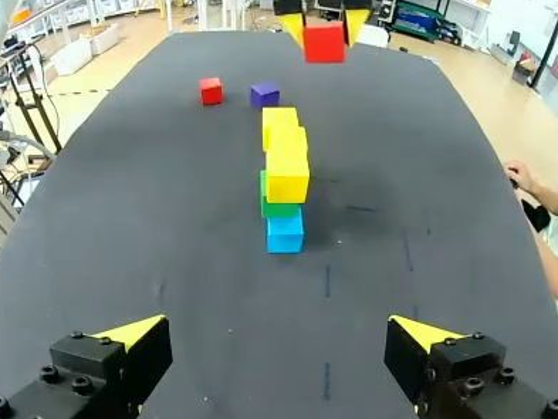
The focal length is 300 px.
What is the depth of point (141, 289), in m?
0.241
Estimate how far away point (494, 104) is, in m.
2.024
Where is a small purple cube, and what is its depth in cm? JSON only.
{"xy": [266, 94], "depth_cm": 38.9}
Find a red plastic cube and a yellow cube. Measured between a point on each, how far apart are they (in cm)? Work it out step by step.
Red plastic cube: at (325, 40), depth ≈ 19.9 cm
Yellow cube: at (287, 169), depth ≈ 21.4 cm
Difference across the image ≈ 10.4 cm
Depth difference = 21.4 − 19.9 = 1.5 cm
Total distance = √(difference across the image² + depth difference²) = √(10.4² + 1.5²) = 10.5 cm
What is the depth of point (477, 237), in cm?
29.8
